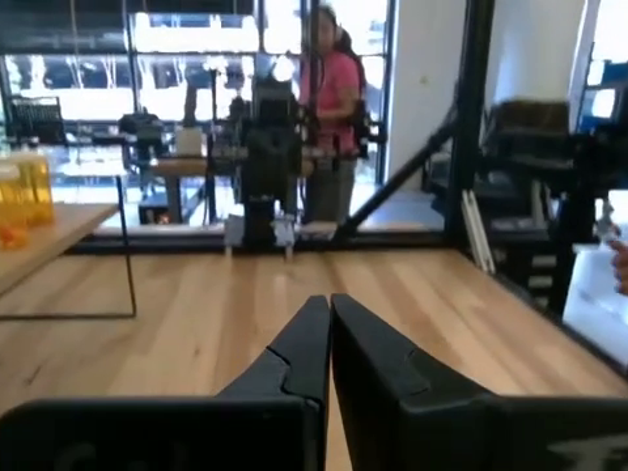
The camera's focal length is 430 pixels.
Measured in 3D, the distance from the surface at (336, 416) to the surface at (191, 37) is 161 in.
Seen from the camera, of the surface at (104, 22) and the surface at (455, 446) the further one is the surface at (104, 22).
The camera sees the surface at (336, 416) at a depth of 14 in.
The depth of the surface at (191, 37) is 148 in.
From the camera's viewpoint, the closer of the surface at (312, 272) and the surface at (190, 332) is the surface at (190, 332).
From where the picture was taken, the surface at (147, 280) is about 25 in away.
